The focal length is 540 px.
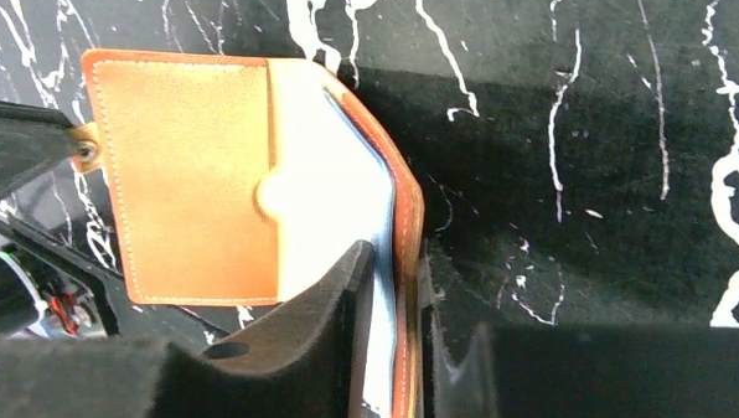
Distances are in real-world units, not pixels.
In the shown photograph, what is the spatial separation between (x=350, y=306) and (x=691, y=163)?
90 millimetres

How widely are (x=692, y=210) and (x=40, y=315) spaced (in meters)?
0.47

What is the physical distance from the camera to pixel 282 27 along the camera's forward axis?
183 millimetres

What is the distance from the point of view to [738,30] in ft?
0.34

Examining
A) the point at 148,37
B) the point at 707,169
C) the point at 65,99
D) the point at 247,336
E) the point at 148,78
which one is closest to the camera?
the point at 247,336

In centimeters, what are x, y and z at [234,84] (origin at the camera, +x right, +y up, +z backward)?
(-4.3, 4.0, -17.8)

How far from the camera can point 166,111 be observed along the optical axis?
7.17 inches

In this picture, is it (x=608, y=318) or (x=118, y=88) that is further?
(x=118, y=88)

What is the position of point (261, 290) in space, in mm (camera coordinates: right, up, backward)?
(-41, -31, -212)

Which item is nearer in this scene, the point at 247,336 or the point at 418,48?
the point at 247,336

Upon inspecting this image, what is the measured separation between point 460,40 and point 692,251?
8.3cm

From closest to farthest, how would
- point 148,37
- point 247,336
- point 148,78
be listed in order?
point 247,336 → point 148,78 → point 148,37

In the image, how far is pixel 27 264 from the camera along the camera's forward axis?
44.0cm

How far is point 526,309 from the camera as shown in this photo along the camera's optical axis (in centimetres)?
17.4

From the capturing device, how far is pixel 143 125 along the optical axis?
0.18 meters

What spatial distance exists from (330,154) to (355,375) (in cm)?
8.3

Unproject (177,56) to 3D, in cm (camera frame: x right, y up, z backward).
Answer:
(-6.1, 4.9, -17.7)

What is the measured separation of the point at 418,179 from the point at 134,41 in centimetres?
14.7

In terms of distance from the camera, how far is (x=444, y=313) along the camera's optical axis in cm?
9.0

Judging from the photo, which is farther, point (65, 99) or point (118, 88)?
point (65, 99)

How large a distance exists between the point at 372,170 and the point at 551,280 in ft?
0.22

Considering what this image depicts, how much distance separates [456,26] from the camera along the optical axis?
14.4 centimetres

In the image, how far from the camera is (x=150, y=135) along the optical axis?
7.32 inches
